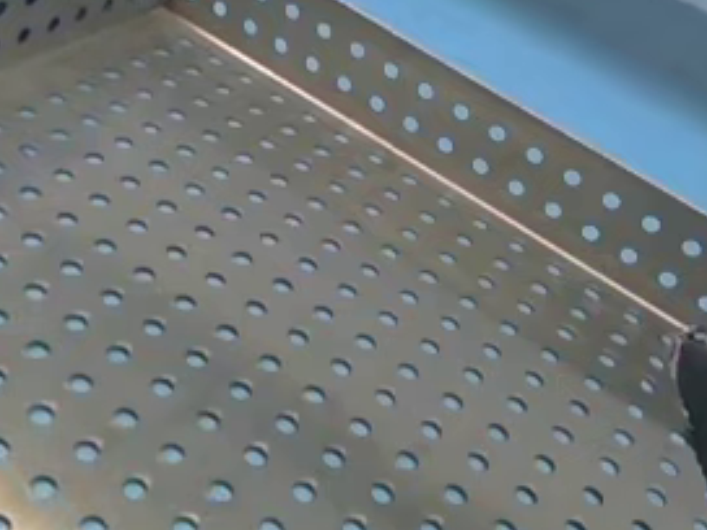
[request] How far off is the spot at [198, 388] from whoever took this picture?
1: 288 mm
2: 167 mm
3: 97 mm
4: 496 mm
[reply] 1
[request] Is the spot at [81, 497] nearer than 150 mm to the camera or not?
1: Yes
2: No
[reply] 2
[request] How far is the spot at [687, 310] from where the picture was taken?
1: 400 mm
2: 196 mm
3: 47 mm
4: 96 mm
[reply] 1
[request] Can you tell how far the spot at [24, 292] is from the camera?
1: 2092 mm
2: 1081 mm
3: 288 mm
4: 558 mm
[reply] 3
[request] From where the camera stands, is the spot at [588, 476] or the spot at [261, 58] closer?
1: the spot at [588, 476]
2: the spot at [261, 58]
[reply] 1
